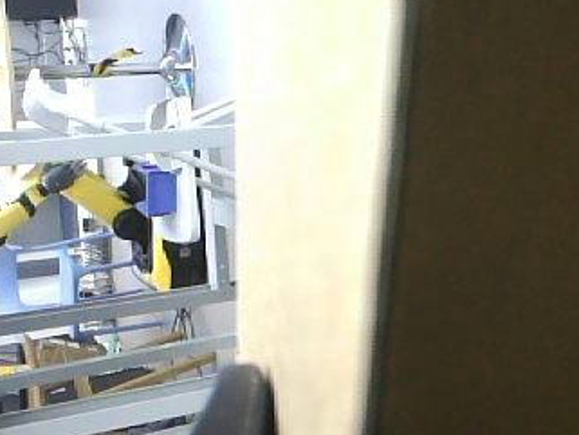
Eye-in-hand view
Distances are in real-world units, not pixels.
The point at (208,239) and the point at (175,112): distance?
69 cm

The point at (27,345) and the point at (217,320): distance?
73 cm

The point at (211,8) and the point at (94,269): distance?
183 cm

Is the point at (27,345) less than 220 cm from the camera?
No

distance from camera to the point at (217,320)?
335 cm

